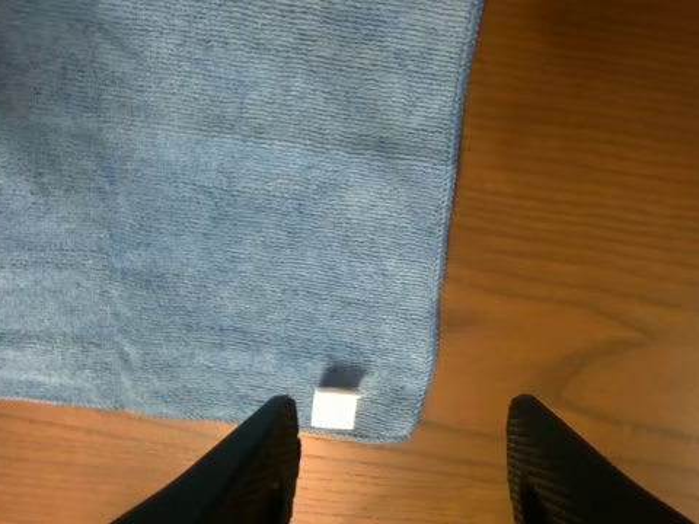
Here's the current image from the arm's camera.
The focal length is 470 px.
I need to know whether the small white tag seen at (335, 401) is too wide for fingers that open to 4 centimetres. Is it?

no

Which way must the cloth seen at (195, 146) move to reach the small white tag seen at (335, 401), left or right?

right

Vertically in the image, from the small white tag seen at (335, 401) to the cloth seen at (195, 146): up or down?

up

